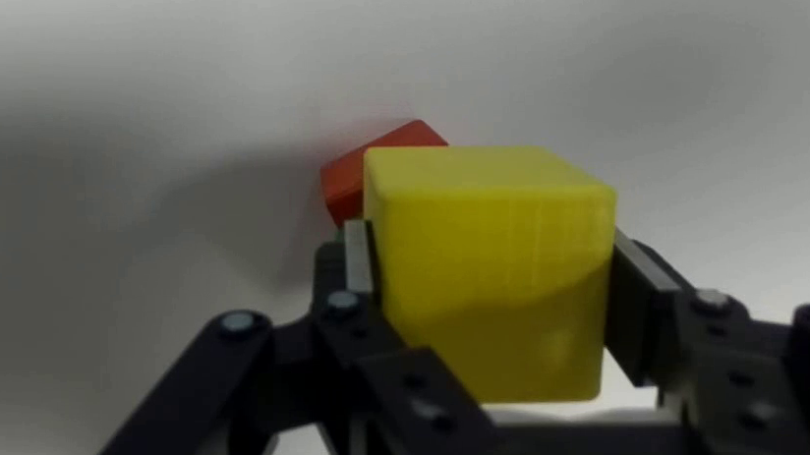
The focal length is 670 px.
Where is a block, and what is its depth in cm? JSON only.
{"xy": [490, 217], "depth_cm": 14.0}
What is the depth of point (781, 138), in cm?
29.8
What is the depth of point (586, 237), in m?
0.142
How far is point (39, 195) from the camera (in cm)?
28.5
